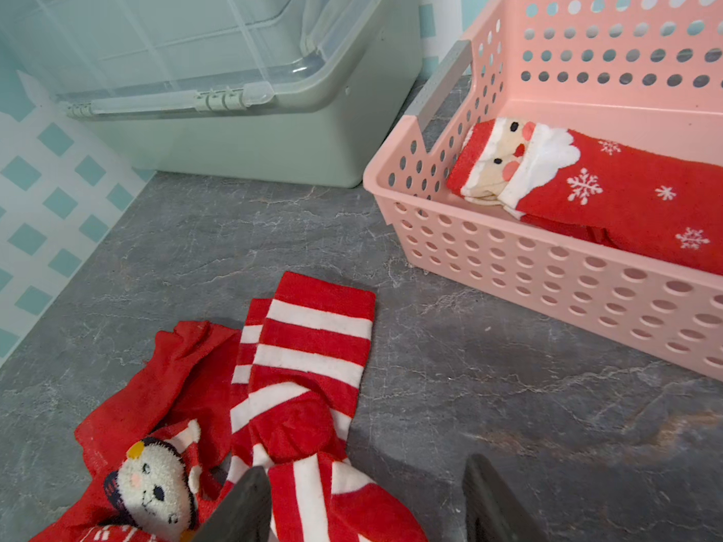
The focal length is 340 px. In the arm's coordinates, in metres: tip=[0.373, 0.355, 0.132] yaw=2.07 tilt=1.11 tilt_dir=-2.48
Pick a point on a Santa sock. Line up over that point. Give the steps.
Santa sock: pixel (353, 539)
Going straight down, the gripper lands at: (432, 527)
Gap right in the picture ≈ -0.040 m
Gap up in the picture ≈ -0.005 m
Picture right, in the arm's axes = (cos(yaw), sin(yaw)) = (cos(2.07), sin(2.07)) = (-0.479, 0.878)
Picture up, in the arm's axes = (-sin(yaw), cos(yaw)) = (-0.878, -0.479)
Move = gap right × picture right + gap up × picture up = -0.040 × (-0.479, 0.878) + (-0.005) × (-0.878, -0.479) = (0.024, -0.033) m
Goal = tip + move = (0.373, 0.355) + (0.024, -0.033) = (0.397, 0.322) m
Length of the move = √(0.024² + (-0.033)²) = 0.041 m
Lined up already (within 0.02 m)? 0.041 ≥ 0.02, so no
